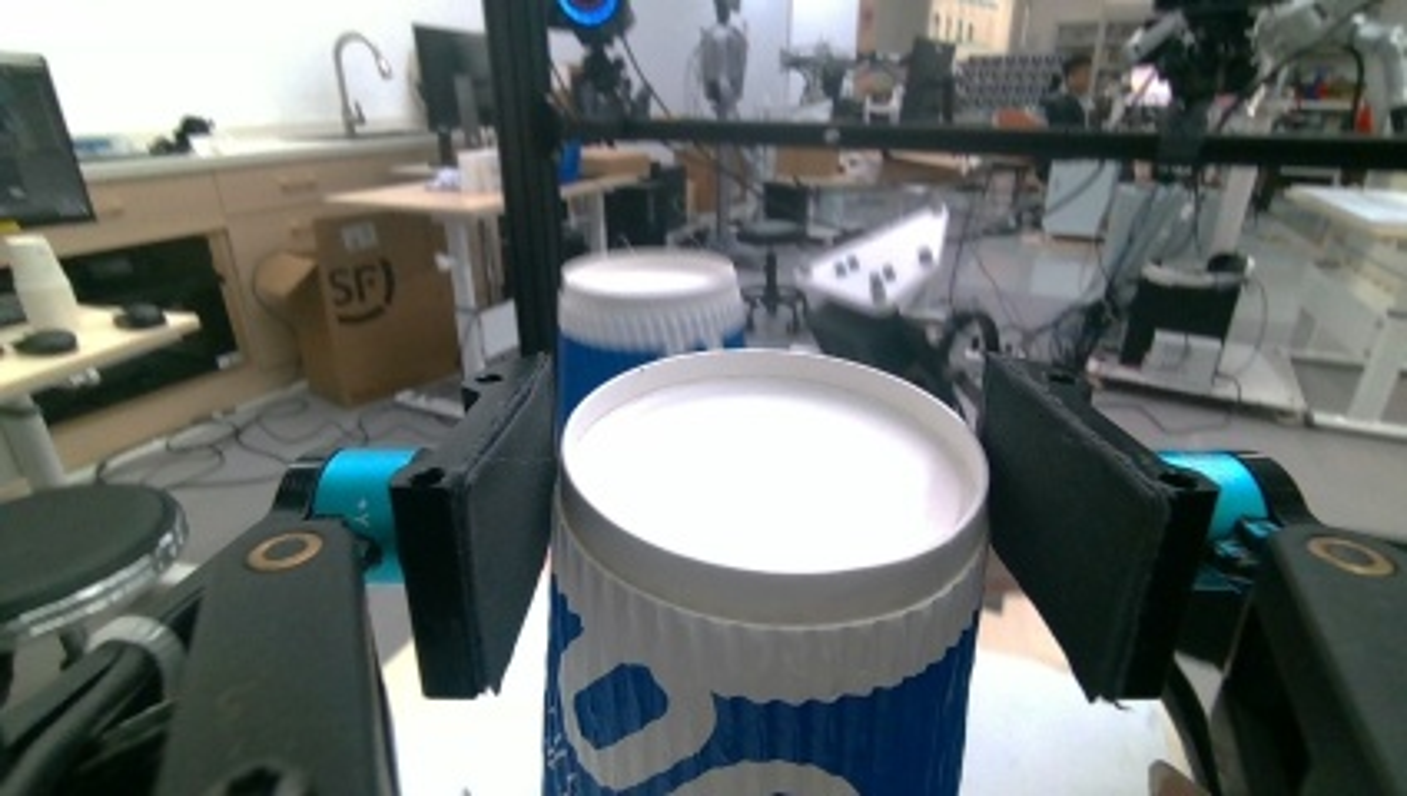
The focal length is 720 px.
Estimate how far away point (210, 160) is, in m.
2.337
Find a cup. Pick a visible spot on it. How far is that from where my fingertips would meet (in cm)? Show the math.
Where the fingertips would meet: pixel (764, 445), depth ≈ 11.4 cm
Cup: pixel (764, 565), depth ≈ 7.2 cm
Forward = object depth - fingertip depth = 7.2 - 11.4 = -4.2 cm
Right of the fingertips ≈ -0.3 cm
Down from the fingertips ≈ 0.9 cm
Distance = sqrt(forward^2 + right^2 + down^2) = sqrt((-4.2)^2 + (-0.3)^2 + 0.9^2) = 4.3 cm
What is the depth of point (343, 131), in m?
3.137
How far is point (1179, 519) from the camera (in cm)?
6.6
